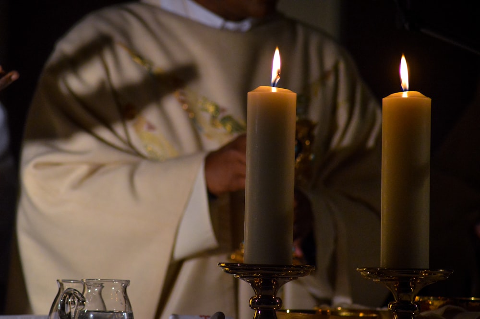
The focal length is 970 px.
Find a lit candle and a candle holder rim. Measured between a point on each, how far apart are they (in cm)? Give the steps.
Lit candle: pixel (270, 172), depth ≈ 126.6 cm
Candle holder rim: pixel (266, 269), depth ≈ 124.3 cm
Difference in the image plane ≈ 12.4 cm
Depth difference = 126.6 - 124.3 = 2.3 cm
Total distance = √(difference in the image plane² + depth difference²) = √(12.4² + 2.3²) = 12.6 cm
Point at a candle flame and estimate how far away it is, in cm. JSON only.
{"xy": [275, 68], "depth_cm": 133.6}
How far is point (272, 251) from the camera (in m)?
1.26
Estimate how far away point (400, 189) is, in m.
1.30
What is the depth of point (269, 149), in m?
1.27
